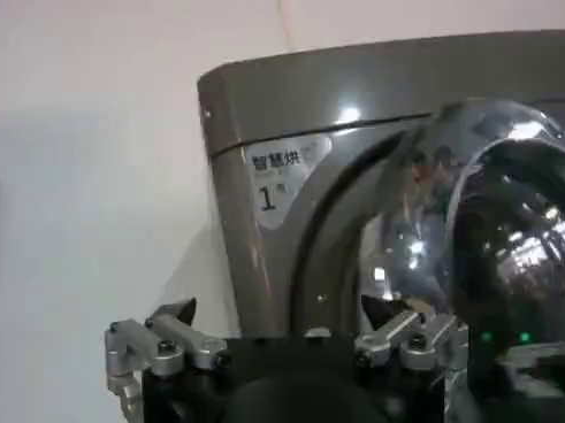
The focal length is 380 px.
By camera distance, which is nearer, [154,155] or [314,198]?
[314,198]

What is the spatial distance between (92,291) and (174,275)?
252 mm

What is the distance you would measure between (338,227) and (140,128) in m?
1.05

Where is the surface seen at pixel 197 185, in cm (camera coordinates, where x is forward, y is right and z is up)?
(132.1, -29.9, 9.0)

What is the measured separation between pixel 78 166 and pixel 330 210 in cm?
106.2

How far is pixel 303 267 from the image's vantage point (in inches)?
19.63

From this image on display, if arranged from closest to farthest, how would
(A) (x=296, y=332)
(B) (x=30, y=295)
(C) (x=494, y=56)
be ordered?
1. (A) (x=296, y=332)
2. (C) (x=494, y=56)
3. (B) (x=30, y=295)

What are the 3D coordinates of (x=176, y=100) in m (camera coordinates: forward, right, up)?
(1.394, -0.393, 0.411)

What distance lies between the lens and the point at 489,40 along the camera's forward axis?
64.5 centimetres

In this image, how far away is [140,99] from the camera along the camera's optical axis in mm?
1368

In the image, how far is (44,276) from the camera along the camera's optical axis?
3.713 ft

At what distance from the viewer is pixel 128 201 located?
1.25m

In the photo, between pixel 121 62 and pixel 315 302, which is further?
pixel 121 62

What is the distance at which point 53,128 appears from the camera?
127.1 centimetres

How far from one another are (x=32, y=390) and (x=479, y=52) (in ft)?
4.45

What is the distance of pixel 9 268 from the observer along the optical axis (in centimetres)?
111.7

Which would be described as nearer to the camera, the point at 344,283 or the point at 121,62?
the point at 344,283

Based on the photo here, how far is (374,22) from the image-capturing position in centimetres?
169.5

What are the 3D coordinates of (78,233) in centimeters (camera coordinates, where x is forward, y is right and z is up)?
(118.9, -65.6, -7.2)

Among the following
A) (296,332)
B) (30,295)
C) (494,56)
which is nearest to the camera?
(296,332)

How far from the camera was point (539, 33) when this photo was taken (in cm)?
67.2

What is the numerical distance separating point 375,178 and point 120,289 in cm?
94.4

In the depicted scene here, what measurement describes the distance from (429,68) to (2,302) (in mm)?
1272
